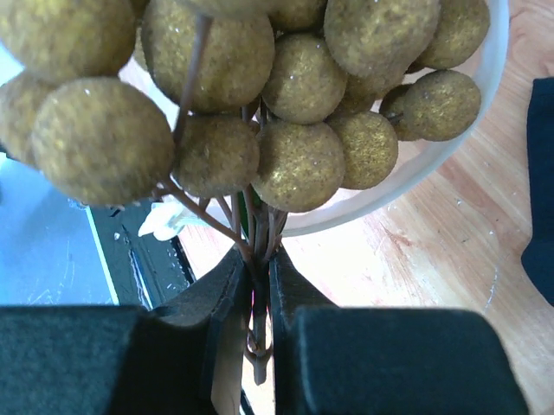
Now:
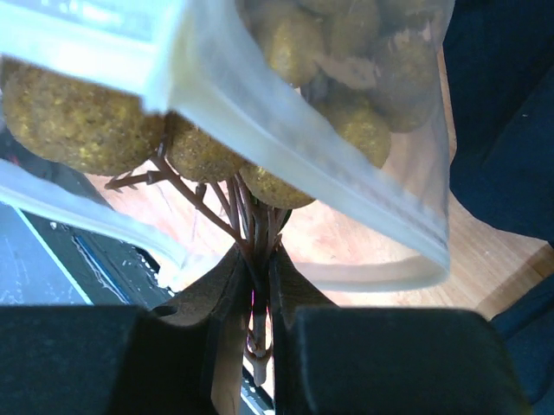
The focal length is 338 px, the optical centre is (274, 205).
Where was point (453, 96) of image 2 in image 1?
[530, 186]
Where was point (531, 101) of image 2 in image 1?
out of view
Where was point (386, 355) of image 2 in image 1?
on the gripper
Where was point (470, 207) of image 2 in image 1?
[543, 289]
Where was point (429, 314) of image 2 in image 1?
on the gripper
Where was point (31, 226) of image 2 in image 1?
[95, 234]
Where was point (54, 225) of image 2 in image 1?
[117, 236]
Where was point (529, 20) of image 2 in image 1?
out of view
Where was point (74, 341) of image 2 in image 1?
on the gripper
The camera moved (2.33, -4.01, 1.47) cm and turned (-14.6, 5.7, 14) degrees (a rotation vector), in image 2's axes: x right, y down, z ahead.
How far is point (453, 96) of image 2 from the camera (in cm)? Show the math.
Match in image 1: (530, 186)
Lens distortion: small
Corrected for the turn = (530, 186) rotated by (14.6, -5.7, -14) degrees = (474, 42)
Parallax in y = 42 − 96 = -54 px
Pixels from centre = 42 − 205 = -163 px
Depth = (focal length × move down − pixels from centre × move ahead) / parallax = (338 × (-4.01) − (-163) × 1.47) / (-54) = (-1355.38 − (-239.61)) / (-54) = -1115.77 / (-54) = 20.7 cm
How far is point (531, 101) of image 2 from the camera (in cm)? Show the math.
Match in image 1: out of view, so can't triangulate
Estimated depth ≈ 16.3 cm
